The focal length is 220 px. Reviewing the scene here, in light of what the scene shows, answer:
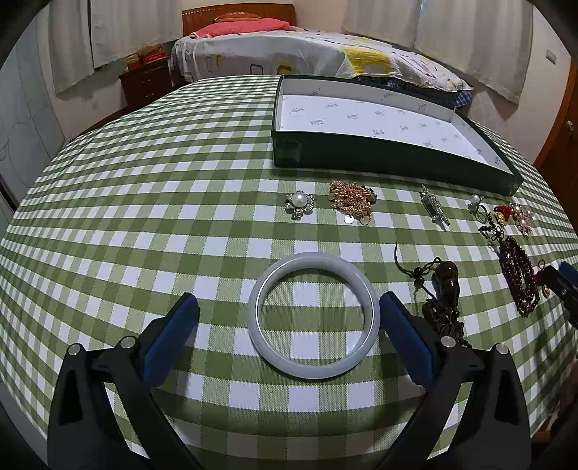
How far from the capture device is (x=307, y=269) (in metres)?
0.13

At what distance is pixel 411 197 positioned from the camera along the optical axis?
170 mm

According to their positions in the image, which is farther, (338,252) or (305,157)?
(305,157)

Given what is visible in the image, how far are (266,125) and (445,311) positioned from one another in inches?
9.65

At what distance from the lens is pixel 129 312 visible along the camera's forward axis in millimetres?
104

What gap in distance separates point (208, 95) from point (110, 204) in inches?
12.20

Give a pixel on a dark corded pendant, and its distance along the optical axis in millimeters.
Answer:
(446, 286), 110 millimeters

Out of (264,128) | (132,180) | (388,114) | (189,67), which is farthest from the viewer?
(189,67)

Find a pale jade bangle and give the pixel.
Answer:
(313, 315)

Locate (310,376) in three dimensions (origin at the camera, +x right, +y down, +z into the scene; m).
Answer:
(0.010, 0.067, 0.088)

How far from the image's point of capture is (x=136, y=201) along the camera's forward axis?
159mm

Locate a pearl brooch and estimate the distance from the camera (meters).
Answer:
[300, 204], 0.153 meters

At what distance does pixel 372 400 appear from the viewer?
0.08 meters

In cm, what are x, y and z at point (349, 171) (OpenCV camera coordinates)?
(5.2, -5.3, 18.4)

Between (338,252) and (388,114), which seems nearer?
(338,252)

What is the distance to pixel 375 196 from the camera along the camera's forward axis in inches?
6.40

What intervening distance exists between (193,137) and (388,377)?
27.6 centimetres

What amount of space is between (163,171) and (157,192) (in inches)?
1.21

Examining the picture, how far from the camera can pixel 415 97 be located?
0.939ft

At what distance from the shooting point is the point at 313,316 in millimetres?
111

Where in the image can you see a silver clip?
(434, 207)
